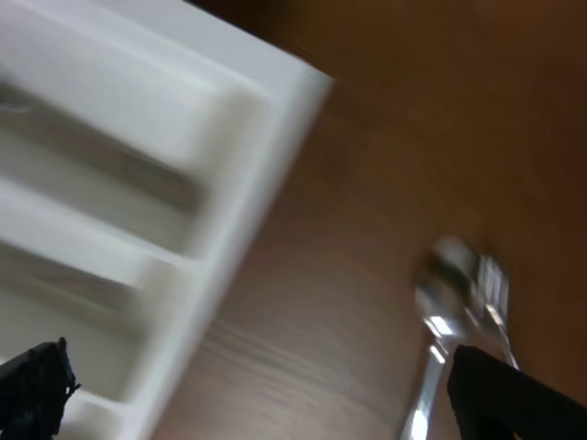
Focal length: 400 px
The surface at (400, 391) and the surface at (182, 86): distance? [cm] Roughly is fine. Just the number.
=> 26
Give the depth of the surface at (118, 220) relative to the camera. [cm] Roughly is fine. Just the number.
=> 25
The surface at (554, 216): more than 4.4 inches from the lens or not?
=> Yes.
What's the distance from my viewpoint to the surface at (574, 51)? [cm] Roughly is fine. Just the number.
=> 25
